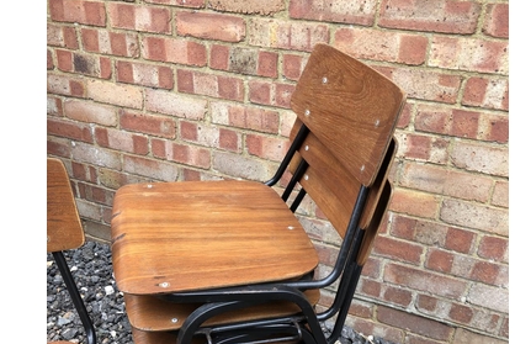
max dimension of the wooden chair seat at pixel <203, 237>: 0.36 m
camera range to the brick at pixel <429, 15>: 1.44 m
